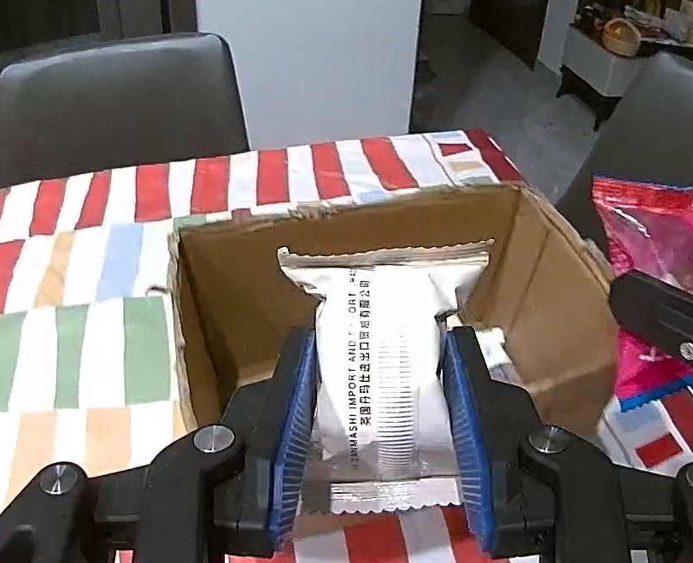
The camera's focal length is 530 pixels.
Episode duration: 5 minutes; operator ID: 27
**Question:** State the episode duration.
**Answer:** 5 minutes

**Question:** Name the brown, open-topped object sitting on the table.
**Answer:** A cardboard box

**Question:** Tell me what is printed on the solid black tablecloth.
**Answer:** The tablecloth isn't solid black; it has multicoloured stripes, including red, green and orange on white.

**Question:** The box at pixel (237, 311) closer than 30 in to the lens? (yes/no)
**Answer:** Yes.

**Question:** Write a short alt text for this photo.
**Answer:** A robotic gripper holds a sealed packet above an open carton on a colourful tablecloth.

**Question:** Is the gap between the camera and the white packet at pixel (378, 372) smaller than 2 in? (yes/no)
**Answer:** No.

